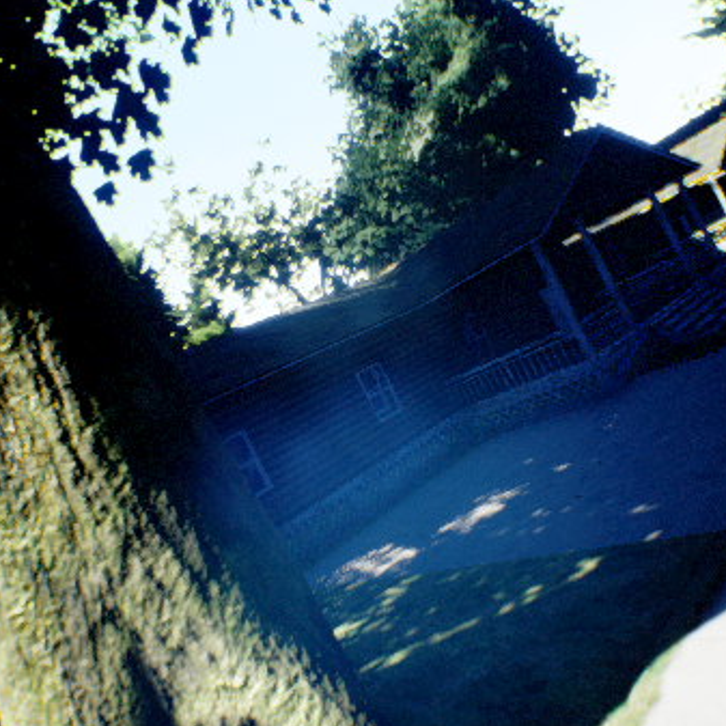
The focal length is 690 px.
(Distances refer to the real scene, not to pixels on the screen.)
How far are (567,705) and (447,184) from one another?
45458 mm

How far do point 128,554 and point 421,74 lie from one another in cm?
4883

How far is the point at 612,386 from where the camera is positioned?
57.3 ft

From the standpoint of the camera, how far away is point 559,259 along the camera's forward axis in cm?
2750

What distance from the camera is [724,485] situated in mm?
8789

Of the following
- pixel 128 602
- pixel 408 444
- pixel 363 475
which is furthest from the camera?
pixel 408 444

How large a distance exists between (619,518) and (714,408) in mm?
4096

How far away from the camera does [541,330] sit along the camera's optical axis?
2520cm

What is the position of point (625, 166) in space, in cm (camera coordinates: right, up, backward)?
(824, 614, -2207)

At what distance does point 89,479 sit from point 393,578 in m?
7.23

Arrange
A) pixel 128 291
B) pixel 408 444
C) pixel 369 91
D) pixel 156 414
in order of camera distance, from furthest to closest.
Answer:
pixel 369 91 > pixel 408 444 > pixel 128 291 > pixel 156 414

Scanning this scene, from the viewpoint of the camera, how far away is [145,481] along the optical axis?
577 centimetres

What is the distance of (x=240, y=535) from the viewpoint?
580cm

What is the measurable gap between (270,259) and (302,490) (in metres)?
51.2

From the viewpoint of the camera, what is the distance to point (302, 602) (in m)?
6.84

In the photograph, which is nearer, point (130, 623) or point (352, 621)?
point (130, 623)

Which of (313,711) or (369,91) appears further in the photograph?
(369,91)

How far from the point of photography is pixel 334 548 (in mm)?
16486

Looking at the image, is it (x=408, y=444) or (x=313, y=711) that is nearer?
(x=313, y=711)

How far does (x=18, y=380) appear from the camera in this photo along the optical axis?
19.6 ft

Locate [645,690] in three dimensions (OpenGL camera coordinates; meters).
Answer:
(2.20, -2.57, -5.42)

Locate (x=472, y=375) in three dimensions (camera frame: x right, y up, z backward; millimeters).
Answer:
(3478, -438, -22114)

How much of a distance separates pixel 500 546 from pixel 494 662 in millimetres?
3566
